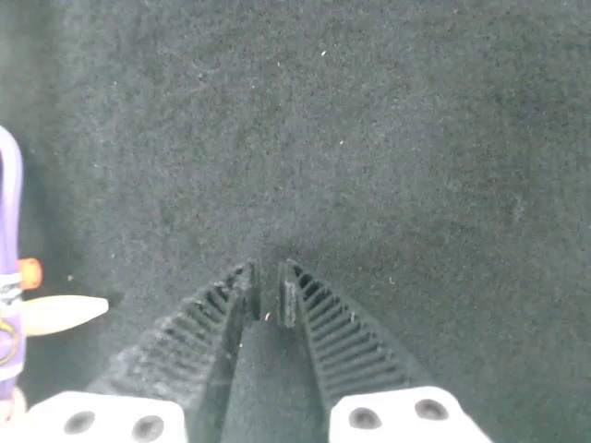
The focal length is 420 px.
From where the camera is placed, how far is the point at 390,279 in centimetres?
15.8

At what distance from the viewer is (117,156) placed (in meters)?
0.158

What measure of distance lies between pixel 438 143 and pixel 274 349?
0.101 m

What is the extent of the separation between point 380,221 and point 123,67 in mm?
113

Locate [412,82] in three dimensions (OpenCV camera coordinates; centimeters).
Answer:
(4.0, -5.2, 15.5)

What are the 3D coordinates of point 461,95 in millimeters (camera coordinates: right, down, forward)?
(59, -47, 155)

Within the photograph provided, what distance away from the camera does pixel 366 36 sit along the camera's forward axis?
15.4 cm

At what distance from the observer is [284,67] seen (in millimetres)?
158

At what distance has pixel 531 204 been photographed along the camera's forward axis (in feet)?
0.520

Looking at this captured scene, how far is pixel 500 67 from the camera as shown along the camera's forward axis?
0.159 meters

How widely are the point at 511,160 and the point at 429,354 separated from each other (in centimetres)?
8.0

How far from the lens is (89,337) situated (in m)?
0.156

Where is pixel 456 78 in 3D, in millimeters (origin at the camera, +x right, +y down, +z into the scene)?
(56, -53, 153)

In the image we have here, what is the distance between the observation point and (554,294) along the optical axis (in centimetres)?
15.8

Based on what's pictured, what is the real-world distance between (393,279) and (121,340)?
0.105 m

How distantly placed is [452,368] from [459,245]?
4.6 centimetres

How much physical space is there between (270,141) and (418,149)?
57 mm

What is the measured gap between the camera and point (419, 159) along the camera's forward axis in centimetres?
15.9
